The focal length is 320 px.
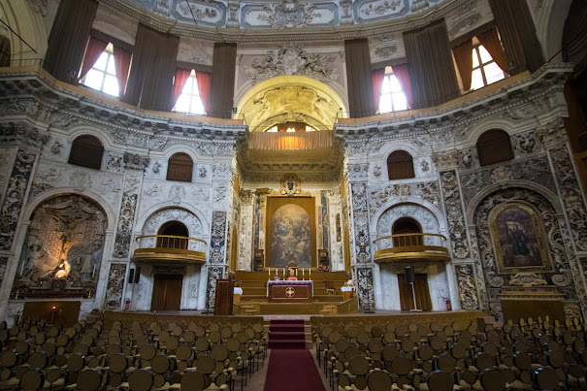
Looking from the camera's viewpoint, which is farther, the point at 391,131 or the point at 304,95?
the point at 304,95

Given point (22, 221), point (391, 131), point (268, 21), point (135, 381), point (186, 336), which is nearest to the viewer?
point (135, 381)

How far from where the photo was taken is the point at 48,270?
12139mm

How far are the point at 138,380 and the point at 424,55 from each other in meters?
17.7

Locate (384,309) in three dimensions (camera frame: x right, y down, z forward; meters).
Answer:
(3.94, 4.90, 13.94)

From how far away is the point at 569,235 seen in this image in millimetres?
11201

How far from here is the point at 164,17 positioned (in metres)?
16.7

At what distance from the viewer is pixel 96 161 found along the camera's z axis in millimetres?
13870

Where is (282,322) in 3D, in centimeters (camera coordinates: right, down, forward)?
(-36, 419, 1062)

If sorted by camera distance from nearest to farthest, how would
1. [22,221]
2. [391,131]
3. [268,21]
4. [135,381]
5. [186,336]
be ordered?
[135,381] → [186,336] → [22,221] → [391,131] → [268,21]

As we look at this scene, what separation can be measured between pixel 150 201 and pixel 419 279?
41.0ft

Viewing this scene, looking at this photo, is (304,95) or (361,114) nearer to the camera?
(361,114)

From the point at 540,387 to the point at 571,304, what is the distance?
9286 mm

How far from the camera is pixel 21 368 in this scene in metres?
4.57

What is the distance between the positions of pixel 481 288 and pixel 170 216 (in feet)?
44.2

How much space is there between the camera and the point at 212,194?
15135 mm

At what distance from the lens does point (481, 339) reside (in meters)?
7.25

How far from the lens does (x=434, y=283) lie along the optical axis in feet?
45.3

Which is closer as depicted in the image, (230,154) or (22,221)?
(22,221)

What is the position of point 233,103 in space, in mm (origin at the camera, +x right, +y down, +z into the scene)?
(-3186, -4880, 16860)

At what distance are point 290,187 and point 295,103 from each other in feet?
18.0

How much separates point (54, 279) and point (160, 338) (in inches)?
327

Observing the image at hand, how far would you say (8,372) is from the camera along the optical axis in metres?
4.76
